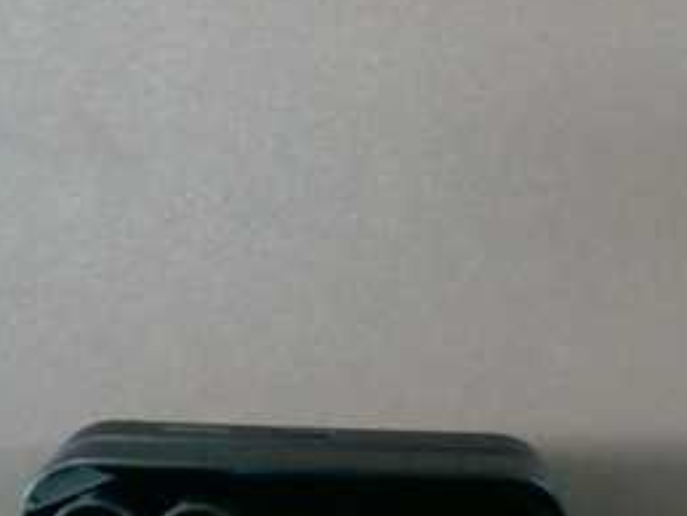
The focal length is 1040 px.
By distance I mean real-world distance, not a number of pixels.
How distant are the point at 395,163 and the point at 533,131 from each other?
0.089ft

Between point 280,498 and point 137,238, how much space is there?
0.074 meters

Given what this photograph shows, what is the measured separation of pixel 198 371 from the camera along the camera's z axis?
0.191 metres

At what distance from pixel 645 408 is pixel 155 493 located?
10.0 centimetres

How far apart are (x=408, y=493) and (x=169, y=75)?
9.7 centimetres

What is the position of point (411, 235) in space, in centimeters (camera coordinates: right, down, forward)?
(1.3, -0.4, 19.4)

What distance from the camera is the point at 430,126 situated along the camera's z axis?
0.195 meters

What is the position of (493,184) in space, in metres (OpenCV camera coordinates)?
(0.028, -0.014, 0.194)

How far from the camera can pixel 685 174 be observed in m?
0.196

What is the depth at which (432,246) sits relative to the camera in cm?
19.4

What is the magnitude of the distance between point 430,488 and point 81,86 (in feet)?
0.343

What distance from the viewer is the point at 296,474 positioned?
0.134m

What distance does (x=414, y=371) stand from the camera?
192 millimetres

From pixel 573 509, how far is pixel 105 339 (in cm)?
9.2

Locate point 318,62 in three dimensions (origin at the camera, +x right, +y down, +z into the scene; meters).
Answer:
(-0.005, -0.037, 0.195)

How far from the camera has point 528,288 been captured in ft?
0.636

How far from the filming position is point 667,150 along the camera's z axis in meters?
0.196

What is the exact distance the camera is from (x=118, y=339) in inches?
7.51
